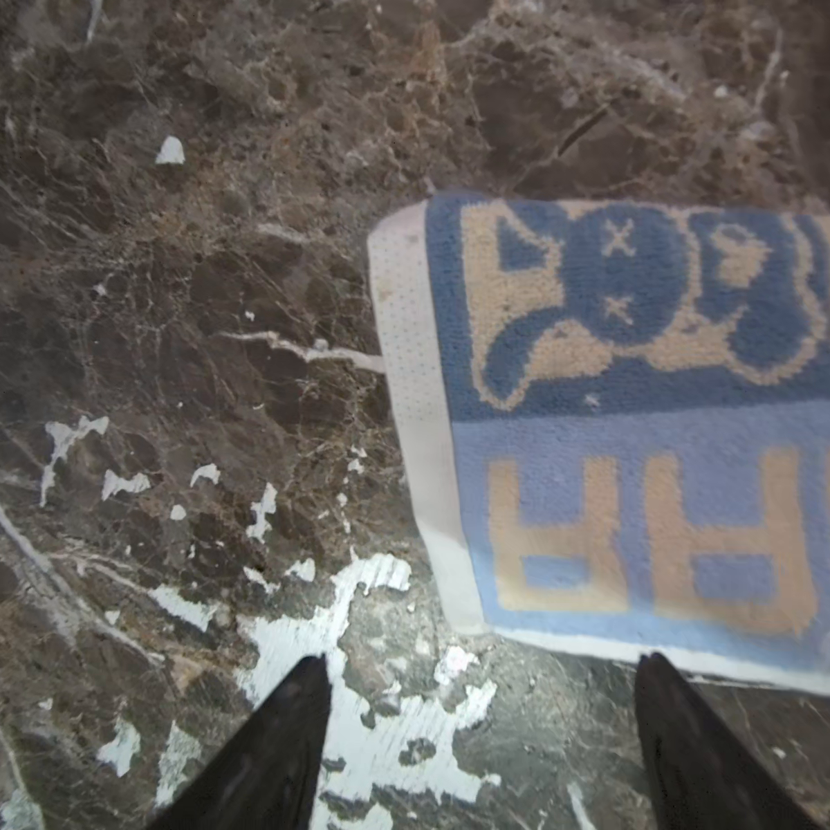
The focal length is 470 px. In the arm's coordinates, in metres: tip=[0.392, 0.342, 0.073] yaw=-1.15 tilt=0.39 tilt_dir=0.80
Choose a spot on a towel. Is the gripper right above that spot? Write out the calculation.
Towel: pixel (775, 445)
Where the gripper would land: (494, 593)
Gap right in the image ≈ 0.070 m
Gap up in the image ≈ 0.041 m
Image right, in the arm's axes = (cos(yaw), sin(yaw)) = (cos(-1.15), sin(-1.15)) = (0.408, -0.913)
Image up, in the arm's axes = (-sin(yaw), cos(yaw)) = (0.913, 0.408)
Move = gap right * image right + gap up * image up = 0.070 * (0.408, -0.913) + 0.041 * (0.913, 0.408) = (0.066, -0.047) m
Goal = tip + move = (0.392, 0.342) + (0.066, -0.047) = (0.458, 0.295) m
Length of the move = sqrt(0.066^2 + (-0.047)^2) = 0.081 m
Lined up (within 0.02 m)? 0.081 >= 0.02, so no
